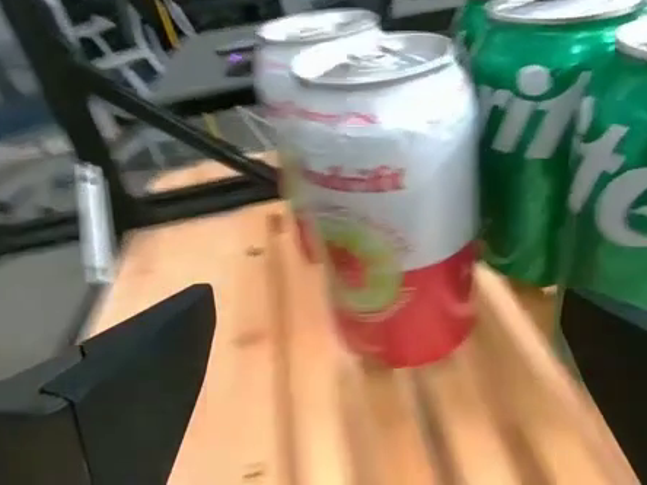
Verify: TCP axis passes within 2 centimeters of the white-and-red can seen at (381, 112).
No.
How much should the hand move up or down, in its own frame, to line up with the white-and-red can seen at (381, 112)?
3.7 centimeters up.
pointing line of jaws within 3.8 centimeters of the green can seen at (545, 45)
No.
